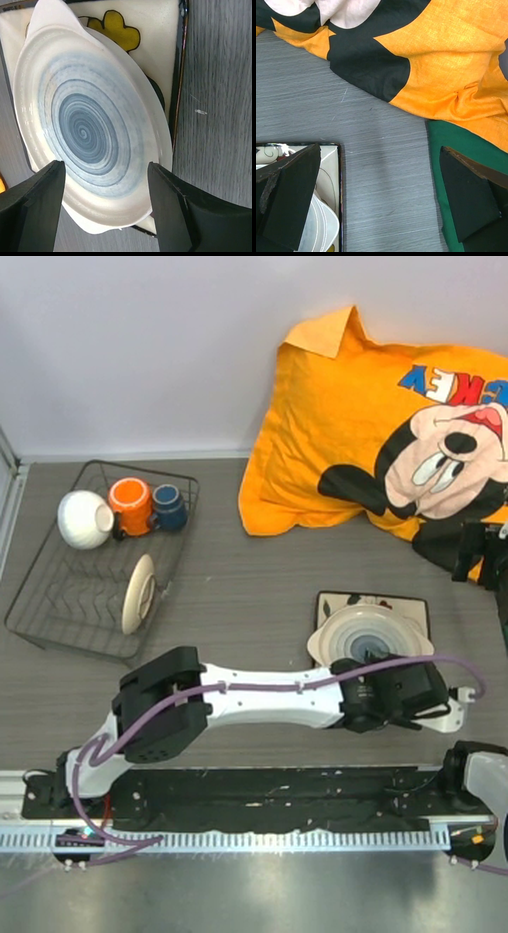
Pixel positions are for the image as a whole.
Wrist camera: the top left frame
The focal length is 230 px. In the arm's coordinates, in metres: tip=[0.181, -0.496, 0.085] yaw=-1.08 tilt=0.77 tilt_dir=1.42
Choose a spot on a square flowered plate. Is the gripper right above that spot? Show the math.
Square flowered plate: pixel (156, 34)
Where the gripper would land: (136, 144)
Error right in the image: about 0.005 m
Error up in the image: about 0.079 m
Image right, in the arm's axes = (cos(yaw), sin(yaw)) = (cos(-1.08), sin(-1.08)) = (0.471, -0.882)
Image up, in the arm's axes = (-sin(yaw), cos(yaw)) = (0.882, 0.471)
Move = error right * image right + error up * image up = 0.005 * (0.471, -0.882) + 0.079 * (0.882, 0.471) = (0.072, 0.033) m
New position = tip + move = (0.181, -0.496) + (0.072, 0.033) = (0.253, -0.463) m
Length of the move = sqrt(0.072^2 + 0.033^2) = 0.079 m
Lined up (within 0.02 m)? 0.079 >= 0.02, so no
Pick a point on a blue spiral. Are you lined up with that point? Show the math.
Blue spiral: pixel (84, 128)
Where the gripper would land: (136, 144)
Error right in the image: about -0.056 m
Error up in the image: about -0.002 m
Image right, in the arm's axes = (cos(yaw), sin(yaw)) = (cos(-1.08), sin(-1.08)) = (0.471, -0.882)
Image up, in the arm's axes = (-sin(yaw), cos(yaw)) = (0.882, 0.471)
Move = error right * image right + error up * image up = -0.056 * (0.471, -0.882) + (-0.002) * (0.882, 0.471) = (-0.028, 0.048) m
New position = tip + move = (0.181, -0.496) + (-0.028, 0.048) = (0.153, -0.448) m
Length of the move = sqrt((-0.028)^2 + 0.048^2) = 0.056 m
Lined up (within 0.02 m)? 0.056 >= 0.02, so no
